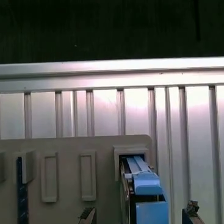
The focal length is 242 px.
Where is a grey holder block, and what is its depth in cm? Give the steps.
Pixel: (52, 166)
Edges: (49, 155), (49, 202)
Size in pixels = 202 − 155 = 47 px
True size ≈ 5.5 cm
Distance from the camera = focal length × true size / size in pixels = 242 × 5.5 / 47 = 28.3 cm
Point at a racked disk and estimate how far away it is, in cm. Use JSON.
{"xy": [150, 221], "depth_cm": 14.9}
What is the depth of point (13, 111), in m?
0.305
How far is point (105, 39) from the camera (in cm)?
112.6
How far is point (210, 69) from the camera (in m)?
0.315
